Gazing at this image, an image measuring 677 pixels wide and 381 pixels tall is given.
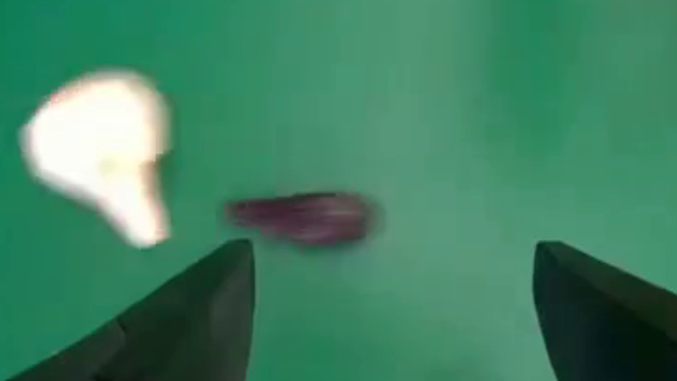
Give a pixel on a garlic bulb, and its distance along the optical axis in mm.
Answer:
[102, 152], 214 mm

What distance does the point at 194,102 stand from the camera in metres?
0.256

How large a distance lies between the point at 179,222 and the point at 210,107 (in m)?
0.050

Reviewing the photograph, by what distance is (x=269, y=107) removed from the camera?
0.839ft

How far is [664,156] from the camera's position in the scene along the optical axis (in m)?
0.255

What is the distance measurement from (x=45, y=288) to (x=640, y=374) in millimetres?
222

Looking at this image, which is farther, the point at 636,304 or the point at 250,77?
the point at 250,77

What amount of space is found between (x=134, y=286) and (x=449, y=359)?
12.4 centimetres

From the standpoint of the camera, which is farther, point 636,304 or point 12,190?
point 12,190

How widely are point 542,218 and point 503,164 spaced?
0.027 m

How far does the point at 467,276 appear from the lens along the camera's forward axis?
242mm

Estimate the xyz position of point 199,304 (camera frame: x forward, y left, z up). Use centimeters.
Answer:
(7.9, 1.8, -1.5)

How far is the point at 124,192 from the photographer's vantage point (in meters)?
0.221

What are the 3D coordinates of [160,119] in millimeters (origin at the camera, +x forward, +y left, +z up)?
(253, 74, 30)

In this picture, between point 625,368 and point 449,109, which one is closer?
point 625,368

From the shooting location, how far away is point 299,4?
267mm

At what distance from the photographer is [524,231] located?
0.246m

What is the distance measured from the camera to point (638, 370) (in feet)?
0.245
